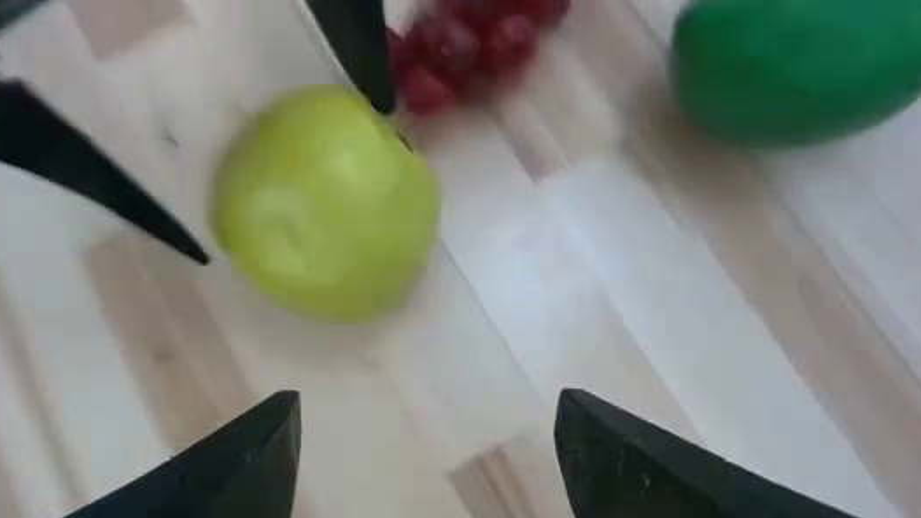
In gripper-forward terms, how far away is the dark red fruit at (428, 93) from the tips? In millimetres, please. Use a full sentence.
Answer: Depth-wise, along the approach, the dark red fruit at (428, 93) lies in front of the fingers by 134mm.
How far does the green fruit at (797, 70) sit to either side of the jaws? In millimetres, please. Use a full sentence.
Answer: Lining my fingers up with the green fruit at (797, 70) takes a sideways move of 121mm right.
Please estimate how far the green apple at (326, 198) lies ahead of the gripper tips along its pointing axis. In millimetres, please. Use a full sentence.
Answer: Along the gripper's pointing direction, the green apple at (326, 198) lies ahead of the fingertips by 72mm.
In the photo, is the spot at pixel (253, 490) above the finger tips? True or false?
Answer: False.
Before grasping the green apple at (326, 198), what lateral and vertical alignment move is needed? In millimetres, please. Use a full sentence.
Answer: Centering the claw on the green apple at (326, 198) means moving it 26mm left and 30mm up.
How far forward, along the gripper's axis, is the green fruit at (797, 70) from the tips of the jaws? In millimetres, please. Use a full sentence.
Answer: Along the tool axis, the green fruit at (797, 70) sits beyond the tool tip by 98mm.
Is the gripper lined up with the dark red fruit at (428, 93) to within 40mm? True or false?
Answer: false
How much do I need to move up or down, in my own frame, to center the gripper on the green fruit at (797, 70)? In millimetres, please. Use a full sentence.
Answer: In the gripper's frame, the green fruit at (797, 70) sits relative to its pointing line, up or down, at 67mm up.
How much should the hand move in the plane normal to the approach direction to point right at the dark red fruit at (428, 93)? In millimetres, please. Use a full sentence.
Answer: The alignment correction needed for the dark red fruit at (428, 93) in the gripper's own frame is 7mm right and 60mm up.
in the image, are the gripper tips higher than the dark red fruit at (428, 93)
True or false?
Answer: False.
